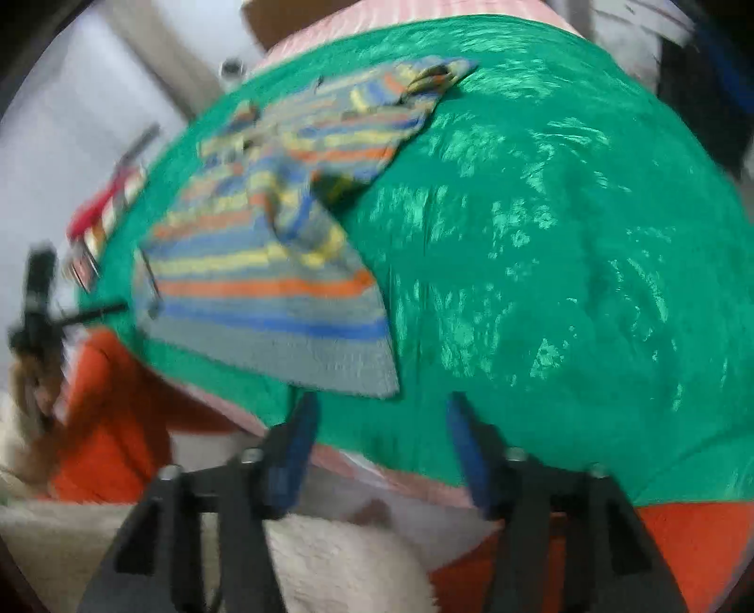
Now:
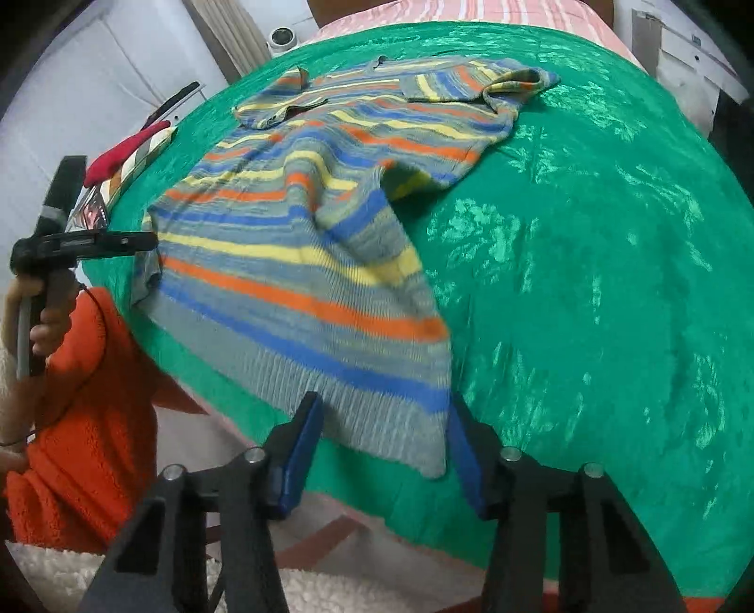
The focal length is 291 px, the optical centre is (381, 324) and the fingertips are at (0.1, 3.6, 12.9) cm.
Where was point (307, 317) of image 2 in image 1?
[275, 294]
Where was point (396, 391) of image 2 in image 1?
[347, 334]
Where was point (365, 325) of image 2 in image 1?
[315, 289]
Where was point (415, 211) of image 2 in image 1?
[346, 205]
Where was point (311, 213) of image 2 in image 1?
[271, 222]
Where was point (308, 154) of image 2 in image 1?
[264, 178]
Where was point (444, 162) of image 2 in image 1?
[367, 162]
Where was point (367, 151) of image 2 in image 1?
[308, 166]
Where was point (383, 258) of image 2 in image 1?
[322, 241]
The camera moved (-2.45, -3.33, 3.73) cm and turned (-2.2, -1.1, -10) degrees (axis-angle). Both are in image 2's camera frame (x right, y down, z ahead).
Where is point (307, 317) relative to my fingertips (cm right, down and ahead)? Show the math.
In image 1: (275, 294)
Lens distortion: small
With the camera's turn undone = (275, 294) rotated by (2.2, 1.1, 10) degrees = (288, 265)
Parallax in y = 265 − 317 = -52 px
Pixels from centre = 265 − 324 = -59 px
Depth = (focal length × move down − pixels from centre × move ahead) / parallax = (291 × (-3.33) − (-59) × 3.73) / (-52) = (-969.03 − (-220.07)) / (-52) = -748.96 / (-52) = 14.4 cm
Right of the camera = (x − centre x) × depth / focal length = (307 − 381) × 14.4 / 291 = -3.7 cm
Down from the camera = (y − centre y) × depth / focal length = (317 − 324) × 14.4 / 291 = -0.3 cm
From the fingertips = (right, down, depth) − fingertips = (-3.7, -0.3, 14.4) − (0.1, 3.6, 12.9) = (-3.8, -3.9, 1.5) cm
Between the fingers? no
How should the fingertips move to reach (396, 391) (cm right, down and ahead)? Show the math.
In image 1: (347, 334)
Lens distortion: small
With the camera's turn undone = (347, 334) rotated by (2.2, 1.1, 10) degrees = (352, 317)
Parallax in y = 317 − 391 = -74 px
Pixels from centre = 317 − 324 = -7 px
Depth = (focal length × move down − pixels from centre × move ahead) / parallax = (291 × (-3.33) − (-7) × 3.73) / (-74) = (-969.03 − (-26.11)) / (-74) = -942.92 / (-74) = 12.7 cm
Right of the camera = (x − centre x) × depth / focal length = (396 − 381) × 12.7 / 291 = 0.7 cm
Down from the camera = (y − centre y) × depth / focal length = (391 − 324) × 12.7 / 291 = 2.9 cm
From the fingertips = (right, down, depth) − fingertips = (0.7, 2.9, 12.7) − (0.1, 3.6, 12.9) = (0.6, -0.7, -0.2) cm
Between the fingers? yes
